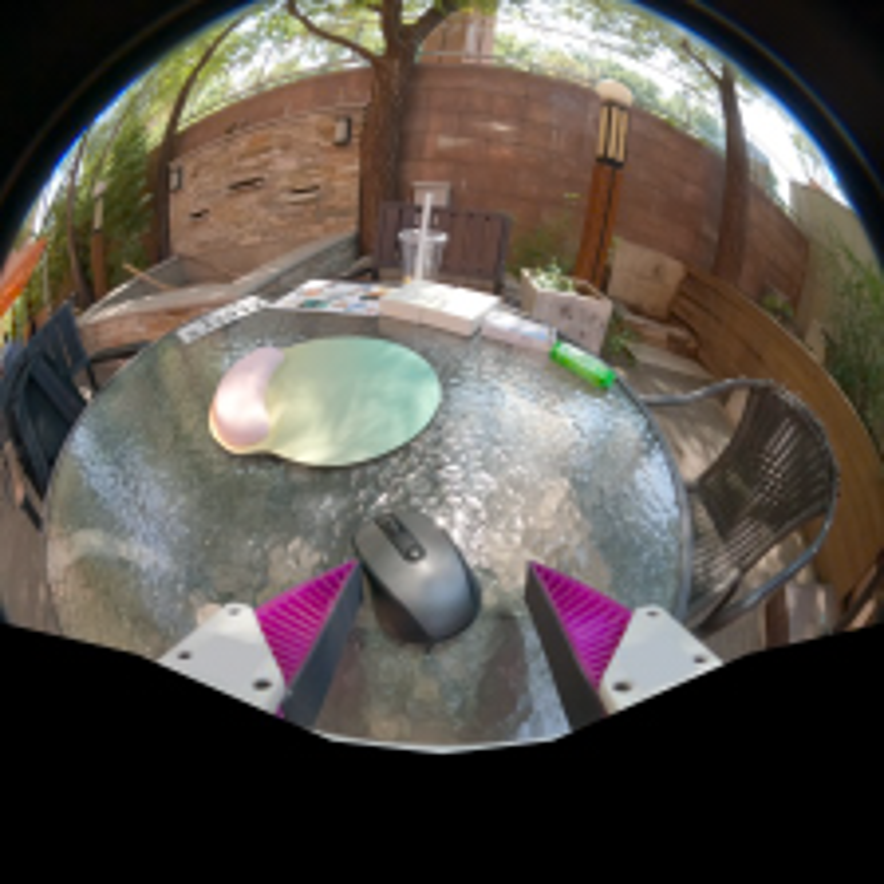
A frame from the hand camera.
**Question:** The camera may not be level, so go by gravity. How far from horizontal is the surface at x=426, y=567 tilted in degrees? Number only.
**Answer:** 6

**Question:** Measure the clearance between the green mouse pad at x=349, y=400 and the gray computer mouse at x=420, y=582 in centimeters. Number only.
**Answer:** 7.6

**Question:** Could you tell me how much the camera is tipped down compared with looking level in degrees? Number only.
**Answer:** 43

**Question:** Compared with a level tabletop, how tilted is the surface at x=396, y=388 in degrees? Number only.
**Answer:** 2

